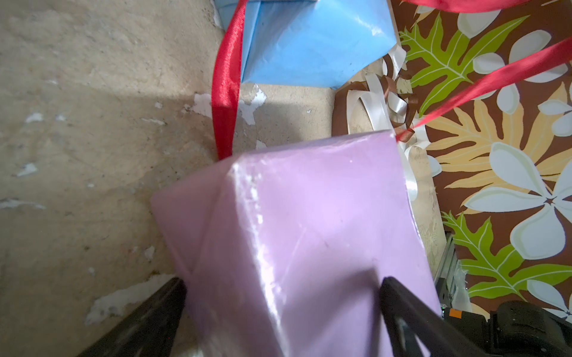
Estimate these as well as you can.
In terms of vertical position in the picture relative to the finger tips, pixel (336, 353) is further down.
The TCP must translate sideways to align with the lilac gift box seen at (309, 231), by 0.9 cm right.
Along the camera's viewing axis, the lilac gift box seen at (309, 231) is 7.2 cm out.
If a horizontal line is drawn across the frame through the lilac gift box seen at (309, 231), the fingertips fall below it.
